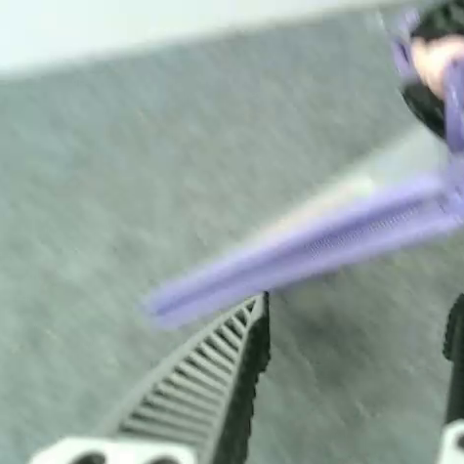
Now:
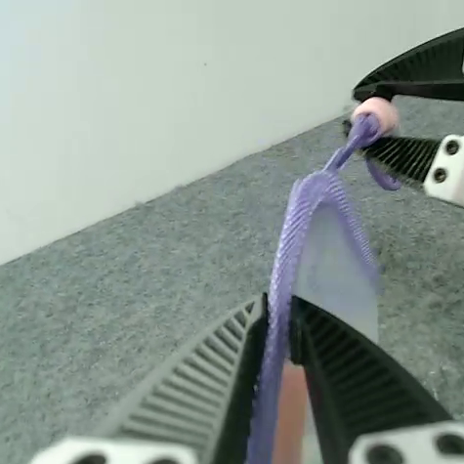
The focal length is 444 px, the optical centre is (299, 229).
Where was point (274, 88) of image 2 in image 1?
out of view
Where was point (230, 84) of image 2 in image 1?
out of view
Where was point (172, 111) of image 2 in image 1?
out of view
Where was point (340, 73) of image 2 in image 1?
out of view
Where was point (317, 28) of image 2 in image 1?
out of view
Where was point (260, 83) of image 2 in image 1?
out of view
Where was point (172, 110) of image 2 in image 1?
out of view
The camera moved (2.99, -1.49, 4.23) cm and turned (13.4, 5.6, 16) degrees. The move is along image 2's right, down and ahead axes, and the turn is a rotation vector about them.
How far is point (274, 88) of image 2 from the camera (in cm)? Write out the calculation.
Same point in image 1: out of view, so can't triangulate
Depth by eye ≈ 53.2 cm
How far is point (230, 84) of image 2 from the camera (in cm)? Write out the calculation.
Same point in image 1: out of view, so can't triangulate
Depth by eye ≈ 50.5 cm
